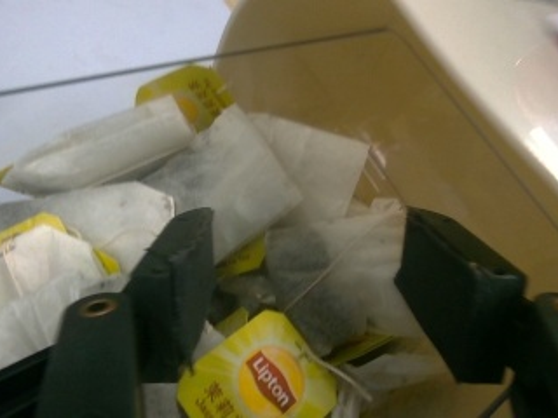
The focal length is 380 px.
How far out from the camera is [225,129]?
116 millimetres

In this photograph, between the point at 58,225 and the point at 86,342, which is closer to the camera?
the point at 86,342

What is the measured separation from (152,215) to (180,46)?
1.026ft

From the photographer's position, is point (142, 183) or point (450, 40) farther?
point (142, 183)

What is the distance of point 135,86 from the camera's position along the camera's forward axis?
312 mm

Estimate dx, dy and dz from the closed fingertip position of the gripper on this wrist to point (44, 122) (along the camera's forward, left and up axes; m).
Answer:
(0.147, 0.170, 0.066)

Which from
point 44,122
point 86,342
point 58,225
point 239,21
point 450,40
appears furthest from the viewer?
point 44,122

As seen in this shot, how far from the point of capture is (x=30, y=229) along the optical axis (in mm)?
99

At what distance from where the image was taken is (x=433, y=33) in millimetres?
72

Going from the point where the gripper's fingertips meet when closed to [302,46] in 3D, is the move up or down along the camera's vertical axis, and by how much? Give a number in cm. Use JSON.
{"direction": "up", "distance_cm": 6.5}

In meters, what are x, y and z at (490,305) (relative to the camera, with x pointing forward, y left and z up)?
(0.063, -0.035, -0.016)

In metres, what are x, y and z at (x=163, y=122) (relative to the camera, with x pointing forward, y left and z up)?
(0.109, 0.033, 0.025)

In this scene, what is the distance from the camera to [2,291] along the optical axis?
0.086 m

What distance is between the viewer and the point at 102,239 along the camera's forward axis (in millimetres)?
94

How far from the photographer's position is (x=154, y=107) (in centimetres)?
10.9

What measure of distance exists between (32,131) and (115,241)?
211 mm

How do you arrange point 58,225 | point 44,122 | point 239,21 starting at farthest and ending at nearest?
point 44,122 → point 239,21 → point 58,225

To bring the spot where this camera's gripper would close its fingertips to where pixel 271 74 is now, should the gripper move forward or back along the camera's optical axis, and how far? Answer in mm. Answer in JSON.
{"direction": "forward", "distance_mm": 26}

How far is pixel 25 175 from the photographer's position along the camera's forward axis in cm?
10.3

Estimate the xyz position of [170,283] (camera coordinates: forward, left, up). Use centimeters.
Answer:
(6.4, 1.9, -1.3)

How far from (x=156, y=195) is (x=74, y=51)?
265 millimetres

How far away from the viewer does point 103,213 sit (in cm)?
10.2

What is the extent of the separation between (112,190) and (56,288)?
0.130 feet

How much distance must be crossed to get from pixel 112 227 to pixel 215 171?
3.1 centimetres

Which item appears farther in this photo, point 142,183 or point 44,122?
point 44,122

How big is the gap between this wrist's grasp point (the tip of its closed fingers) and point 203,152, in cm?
3.9

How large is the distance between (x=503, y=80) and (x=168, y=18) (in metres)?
0.373
